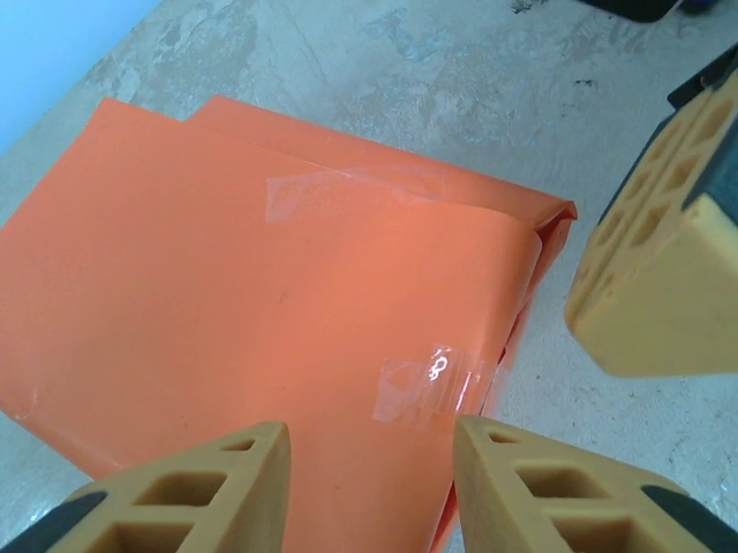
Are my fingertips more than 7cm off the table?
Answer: yes
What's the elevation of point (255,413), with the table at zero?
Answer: 7.5cm
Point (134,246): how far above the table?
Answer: 7.5cm
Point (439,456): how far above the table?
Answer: 7.5cm
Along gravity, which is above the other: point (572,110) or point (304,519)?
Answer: point (304,519)
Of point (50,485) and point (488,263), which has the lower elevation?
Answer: point (50,485)
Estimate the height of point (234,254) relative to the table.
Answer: 7.5cm
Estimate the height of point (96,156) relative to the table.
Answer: 7.6cm
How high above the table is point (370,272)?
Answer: 7.5cm
